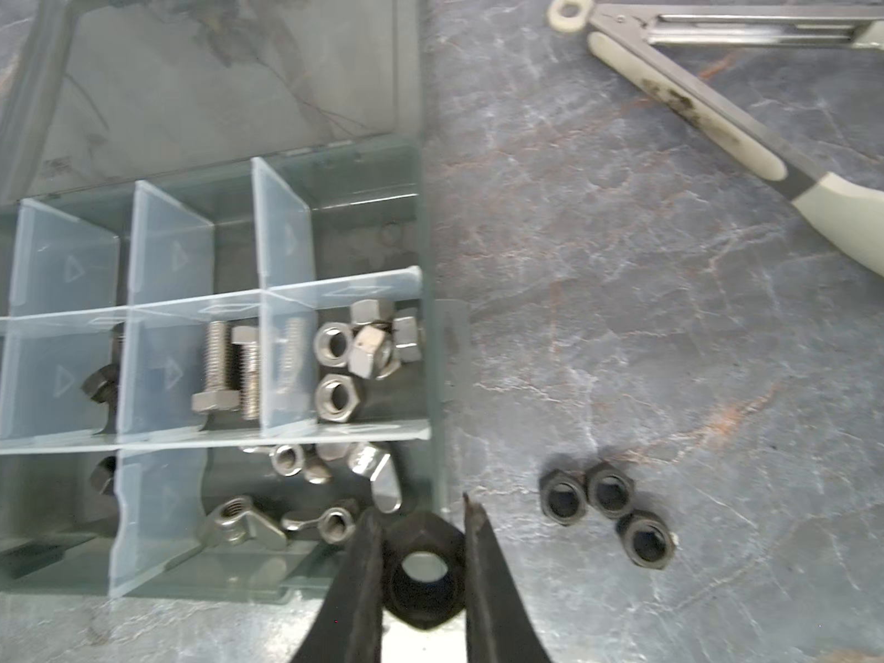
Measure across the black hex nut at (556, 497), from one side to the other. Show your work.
True size: about 2.1 cm
Opposite edges: (541, 499), (585, 495)
Apparent size = sqrt((585 - 541)^2 + (499 - 495)^2) = 44 px
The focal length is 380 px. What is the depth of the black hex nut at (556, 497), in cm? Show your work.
Distance from the camera = focal length * true size / apparent size = 380 * 2.1 / 44 = 18.1 cm
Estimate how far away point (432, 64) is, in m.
0.238
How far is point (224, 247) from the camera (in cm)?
24.0
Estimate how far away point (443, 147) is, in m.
0.228
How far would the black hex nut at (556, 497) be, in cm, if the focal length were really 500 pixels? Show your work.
Distance from the camera = focal length * true size / apparent size = 500 * 2.1 / 44 = 23.9 cm
